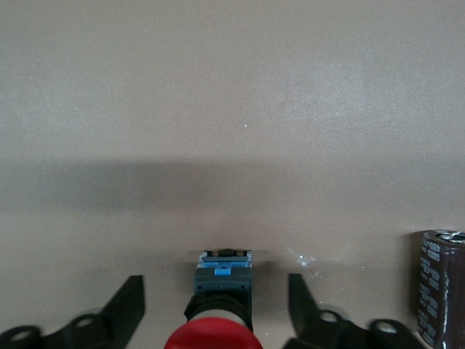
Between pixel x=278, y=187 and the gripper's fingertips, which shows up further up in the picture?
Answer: pixel x=278, y=187
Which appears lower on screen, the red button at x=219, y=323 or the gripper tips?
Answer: the red button at x=219, y=323
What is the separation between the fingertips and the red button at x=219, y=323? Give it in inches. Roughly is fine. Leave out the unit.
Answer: 2
